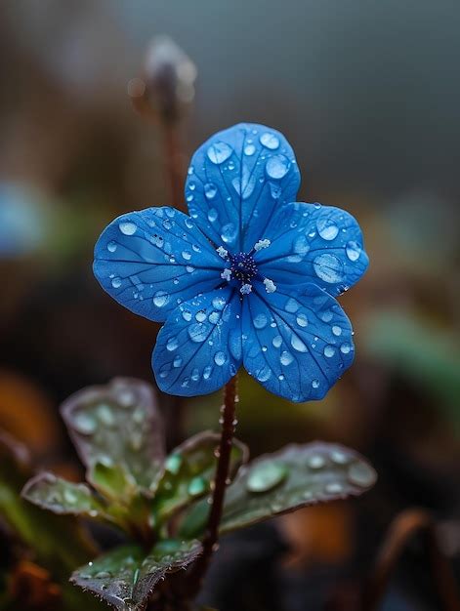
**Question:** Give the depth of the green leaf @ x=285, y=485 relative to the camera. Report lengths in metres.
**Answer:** The depth is 0.119 metres.

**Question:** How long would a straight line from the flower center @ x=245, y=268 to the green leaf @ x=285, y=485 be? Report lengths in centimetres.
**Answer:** It's about 2.8 centimetres.

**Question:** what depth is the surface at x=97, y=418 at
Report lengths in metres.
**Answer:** Somewhere near 0.126 metres.

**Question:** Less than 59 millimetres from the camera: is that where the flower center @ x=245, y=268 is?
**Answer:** no

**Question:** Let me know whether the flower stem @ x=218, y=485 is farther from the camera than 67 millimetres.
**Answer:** yes

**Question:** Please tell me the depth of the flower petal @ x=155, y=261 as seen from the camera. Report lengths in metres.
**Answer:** Its depth is about 0.097 metres.

